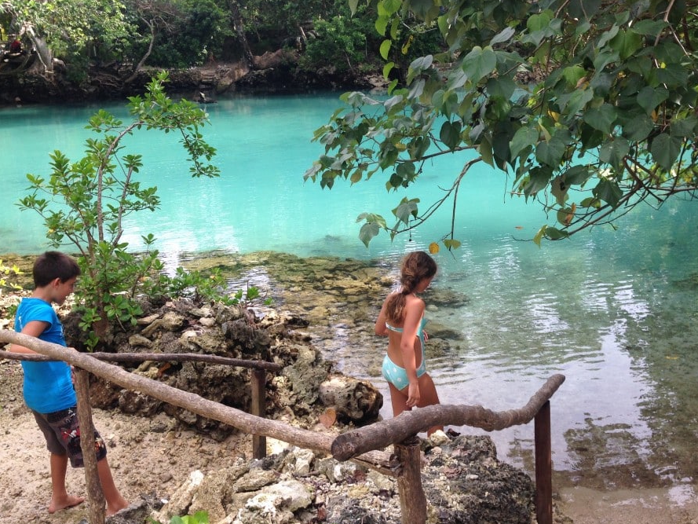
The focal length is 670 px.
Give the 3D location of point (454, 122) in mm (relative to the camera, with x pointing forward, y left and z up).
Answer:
(2685, -422, 557)

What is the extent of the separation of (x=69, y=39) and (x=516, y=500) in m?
27.3

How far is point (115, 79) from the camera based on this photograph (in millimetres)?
29594

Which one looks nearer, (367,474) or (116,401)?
(367,474)

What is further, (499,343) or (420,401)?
(499,343)

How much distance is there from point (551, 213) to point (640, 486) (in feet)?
30.1

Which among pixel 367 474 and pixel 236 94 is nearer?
pixel 367 474

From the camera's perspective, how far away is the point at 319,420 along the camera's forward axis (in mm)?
4685

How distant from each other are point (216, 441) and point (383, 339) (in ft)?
7.71

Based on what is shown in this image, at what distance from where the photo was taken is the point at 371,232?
2863 millimetres

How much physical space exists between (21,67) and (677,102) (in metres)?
29.5

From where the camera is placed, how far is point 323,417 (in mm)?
4689

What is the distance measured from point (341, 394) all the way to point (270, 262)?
4.47 metres

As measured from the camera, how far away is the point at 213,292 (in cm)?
557

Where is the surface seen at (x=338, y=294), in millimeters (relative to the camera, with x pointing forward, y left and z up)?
(7565, 114, -361)

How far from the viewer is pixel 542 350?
232 inches

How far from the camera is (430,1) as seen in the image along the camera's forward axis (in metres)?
3.06

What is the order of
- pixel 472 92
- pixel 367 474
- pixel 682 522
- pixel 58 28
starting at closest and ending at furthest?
pixel 472 92 < pixel 367 474 < pixel 682 522 < pixel 58 28

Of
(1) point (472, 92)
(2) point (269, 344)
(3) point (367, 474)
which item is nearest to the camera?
(1) point (472, 92)

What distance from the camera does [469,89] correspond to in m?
2.43

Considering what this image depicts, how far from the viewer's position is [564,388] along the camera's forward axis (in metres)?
5.11

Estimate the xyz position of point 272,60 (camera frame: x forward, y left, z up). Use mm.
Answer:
(31635, 3611, 9443)

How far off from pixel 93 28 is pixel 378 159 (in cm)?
2583
